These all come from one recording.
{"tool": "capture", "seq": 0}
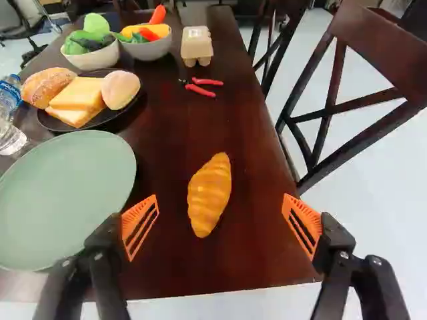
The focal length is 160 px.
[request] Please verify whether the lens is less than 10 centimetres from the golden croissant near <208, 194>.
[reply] Nope
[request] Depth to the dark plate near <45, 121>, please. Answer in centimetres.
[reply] 35.0
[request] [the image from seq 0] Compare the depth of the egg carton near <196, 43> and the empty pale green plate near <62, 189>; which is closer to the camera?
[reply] empty pale green plate
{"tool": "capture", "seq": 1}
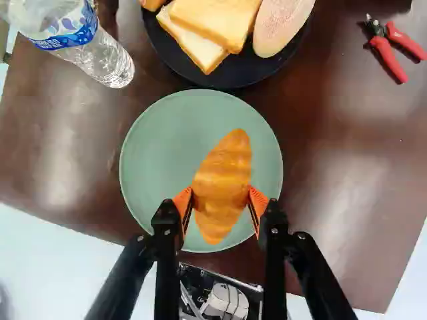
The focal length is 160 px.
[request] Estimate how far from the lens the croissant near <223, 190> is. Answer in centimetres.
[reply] 16.3
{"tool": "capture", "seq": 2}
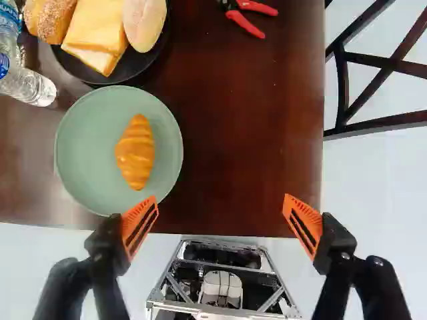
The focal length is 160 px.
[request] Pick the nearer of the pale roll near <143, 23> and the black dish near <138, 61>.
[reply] pale roll
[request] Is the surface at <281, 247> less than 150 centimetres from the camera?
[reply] Yep
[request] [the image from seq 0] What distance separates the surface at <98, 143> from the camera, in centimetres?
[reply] 30.9
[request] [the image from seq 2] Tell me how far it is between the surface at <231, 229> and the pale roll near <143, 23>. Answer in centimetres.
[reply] 41.0
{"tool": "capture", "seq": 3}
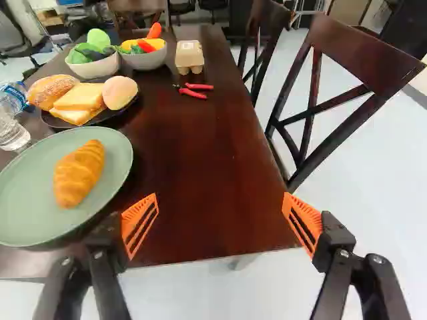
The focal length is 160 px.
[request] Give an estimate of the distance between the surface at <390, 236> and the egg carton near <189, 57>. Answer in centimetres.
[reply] 138.6
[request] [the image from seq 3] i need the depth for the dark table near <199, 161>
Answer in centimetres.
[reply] 31.8
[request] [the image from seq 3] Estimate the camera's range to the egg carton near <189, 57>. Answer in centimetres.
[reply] 49.2
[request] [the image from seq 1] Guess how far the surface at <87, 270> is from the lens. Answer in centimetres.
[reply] 103.0
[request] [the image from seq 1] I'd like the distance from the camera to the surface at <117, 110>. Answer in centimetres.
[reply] 26.0
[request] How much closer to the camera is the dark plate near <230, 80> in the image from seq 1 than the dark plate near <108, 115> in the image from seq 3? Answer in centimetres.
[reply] 14.4
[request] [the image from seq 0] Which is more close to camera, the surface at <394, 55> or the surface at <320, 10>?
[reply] surface at <394, 55>
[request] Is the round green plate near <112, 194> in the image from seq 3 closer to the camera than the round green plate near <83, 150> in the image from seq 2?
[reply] Yep
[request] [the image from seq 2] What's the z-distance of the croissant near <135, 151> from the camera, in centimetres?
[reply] 27.8
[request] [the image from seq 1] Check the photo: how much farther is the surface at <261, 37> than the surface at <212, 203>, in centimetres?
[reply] 4.4
